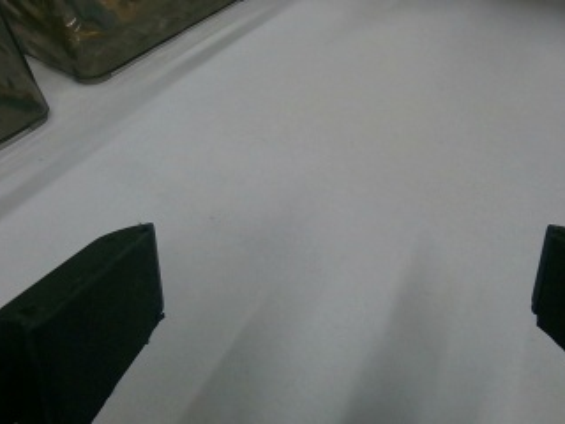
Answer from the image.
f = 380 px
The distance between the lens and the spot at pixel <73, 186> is 16.2 centimetres.
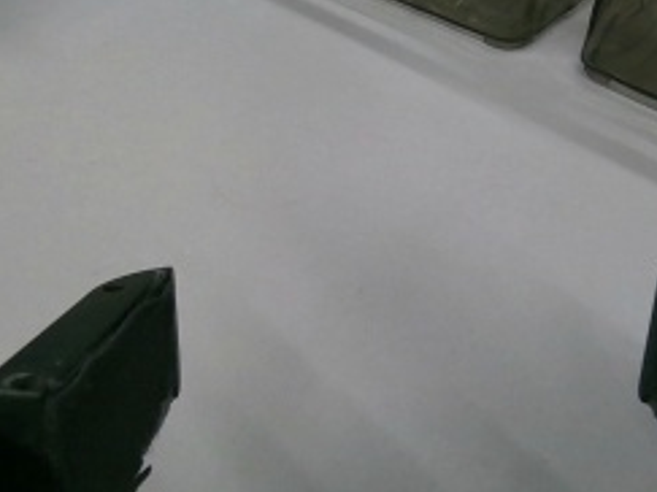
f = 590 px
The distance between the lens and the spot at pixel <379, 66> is 21.5 centimetres.
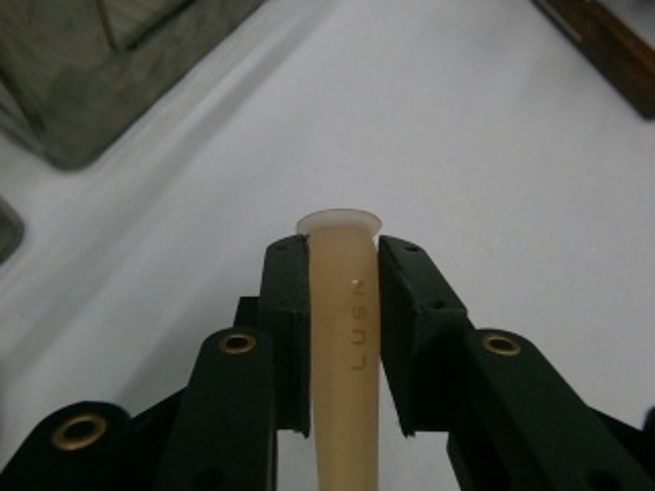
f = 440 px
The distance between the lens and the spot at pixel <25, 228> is 14.6 centimetres.
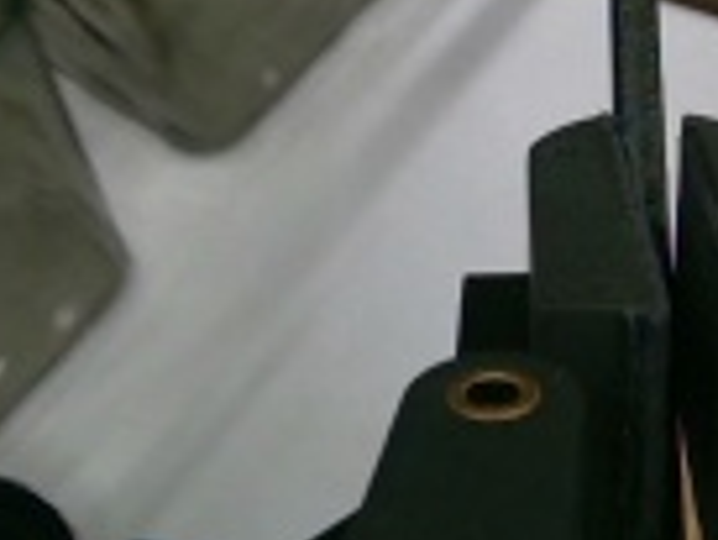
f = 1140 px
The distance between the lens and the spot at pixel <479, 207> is 22.5 centimetres.
